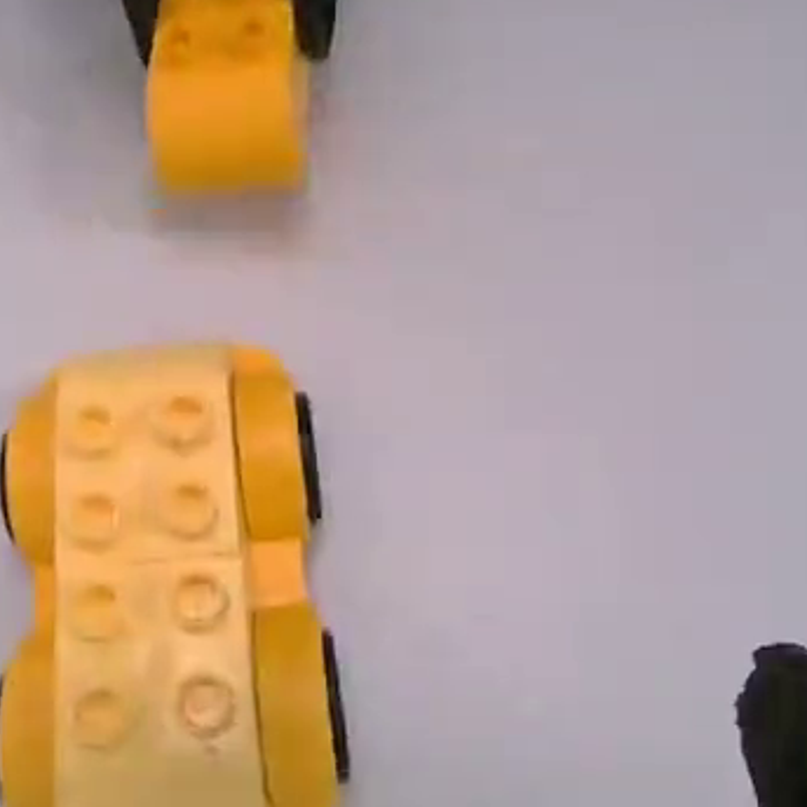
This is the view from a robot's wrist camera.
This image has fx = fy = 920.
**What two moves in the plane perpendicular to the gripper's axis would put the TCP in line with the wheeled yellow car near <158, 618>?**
Left: 24 millimeters; down: 31 millimeters.

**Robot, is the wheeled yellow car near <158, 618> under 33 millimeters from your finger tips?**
No.

